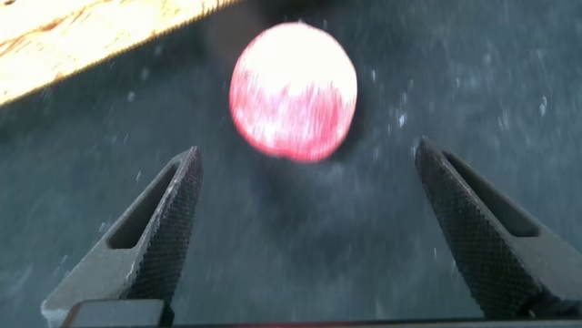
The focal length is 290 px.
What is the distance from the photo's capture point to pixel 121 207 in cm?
19.2

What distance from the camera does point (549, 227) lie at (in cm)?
21.4

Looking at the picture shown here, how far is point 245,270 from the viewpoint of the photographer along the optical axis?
20.1 cm

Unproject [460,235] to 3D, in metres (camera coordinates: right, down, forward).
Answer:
(0.056, 0.023, 0.093)

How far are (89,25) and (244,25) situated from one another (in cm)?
8.2

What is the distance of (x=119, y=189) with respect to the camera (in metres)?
0.193

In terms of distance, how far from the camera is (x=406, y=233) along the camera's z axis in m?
0.206

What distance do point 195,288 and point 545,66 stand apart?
27.9 centimetres

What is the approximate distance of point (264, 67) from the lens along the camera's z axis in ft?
0.423

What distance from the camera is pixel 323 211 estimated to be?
7.86 inches

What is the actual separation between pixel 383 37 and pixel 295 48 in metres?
0.087

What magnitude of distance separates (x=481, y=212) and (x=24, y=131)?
0.249 metres

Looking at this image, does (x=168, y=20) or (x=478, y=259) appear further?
(x=168, y=20)

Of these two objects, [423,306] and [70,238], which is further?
[423,306]

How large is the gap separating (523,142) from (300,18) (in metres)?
0.174

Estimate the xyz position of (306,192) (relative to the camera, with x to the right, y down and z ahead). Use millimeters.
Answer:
(14, 20, 197)

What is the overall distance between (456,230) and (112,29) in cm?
18.2

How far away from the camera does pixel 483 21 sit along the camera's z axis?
0.614ft

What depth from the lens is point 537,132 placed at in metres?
0.201

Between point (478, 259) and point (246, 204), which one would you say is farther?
point (246, 204)

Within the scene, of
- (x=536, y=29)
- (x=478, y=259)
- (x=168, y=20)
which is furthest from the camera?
(x=536, y=29)

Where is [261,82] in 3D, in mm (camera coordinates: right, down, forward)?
(-11, -35, 129)

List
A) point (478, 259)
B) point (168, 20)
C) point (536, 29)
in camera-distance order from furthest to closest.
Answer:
1. point (536, 29)
2. point (168, 20)
3. point (478, 259)
